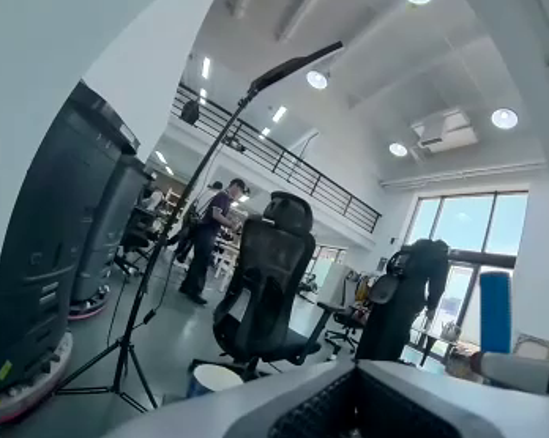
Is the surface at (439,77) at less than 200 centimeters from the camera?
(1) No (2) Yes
1
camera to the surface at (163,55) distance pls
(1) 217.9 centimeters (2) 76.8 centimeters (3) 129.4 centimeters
1
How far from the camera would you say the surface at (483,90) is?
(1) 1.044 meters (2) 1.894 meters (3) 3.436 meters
3
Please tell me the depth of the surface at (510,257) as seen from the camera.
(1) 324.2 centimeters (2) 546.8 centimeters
1
